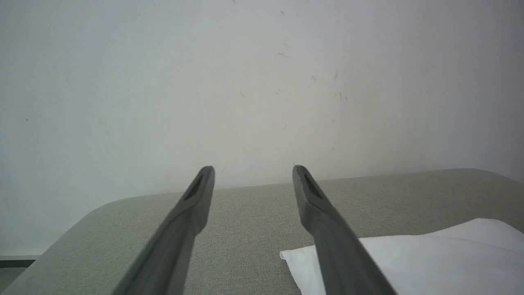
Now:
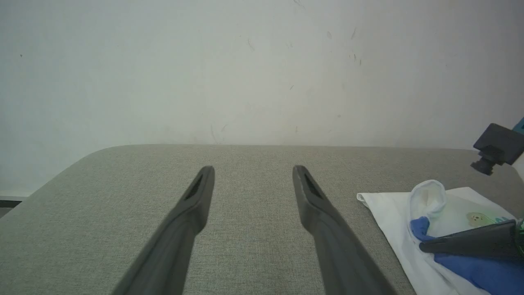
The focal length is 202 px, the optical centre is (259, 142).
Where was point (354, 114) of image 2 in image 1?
[349, 146]
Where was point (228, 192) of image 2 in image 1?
[232, 245]
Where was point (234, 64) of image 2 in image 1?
[229, 112]
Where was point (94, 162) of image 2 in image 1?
[98, 221]
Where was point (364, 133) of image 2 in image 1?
[361, 163]
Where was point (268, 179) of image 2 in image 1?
[271, 225]
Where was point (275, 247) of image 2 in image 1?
out of view
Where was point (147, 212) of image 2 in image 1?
hidden
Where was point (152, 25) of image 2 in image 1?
[151, 84]
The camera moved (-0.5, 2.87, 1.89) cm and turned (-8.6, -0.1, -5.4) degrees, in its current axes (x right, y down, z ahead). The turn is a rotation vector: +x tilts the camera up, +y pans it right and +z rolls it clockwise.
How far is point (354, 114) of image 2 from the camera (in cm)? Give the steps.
In image 1: (349, 146)
Lens distortion: small
Corrected for the turn = (349, 146) rotated by (8.6, 0.1, 5.4) degrees = (351, 124)
Shift in y = 124 - 114 = 10 px
Pixels from centre = 124 - 142 = -18 px
Depth = (focal length * move down - pixels from centre * move ahead) / shift = (202 * 2.87 - (-18) * 1.89) / 10 = (579.74 - (-34.02)) / 10 = 613.76 / 10 = 61.4 cm
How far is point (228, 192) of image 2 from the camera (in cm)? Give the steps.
In image 1: (232, 245)
Lens distortion: small
Corrected for the turn = (232, 245) rotated by (8.6, 0.1, 5.4) degrees = (226, 207)
Shift in y = 207 - 192 = 15 px
Pixels from centre = 207 - 142 = 65 px
Depth = (focal length * move down - pixels from centre * move ahead) / shift = (202 * 2.87 - 65 * 1.89) / 15 = (579.74 - 122.85) / 15 = 456.89 / 15 = 30.5 cm
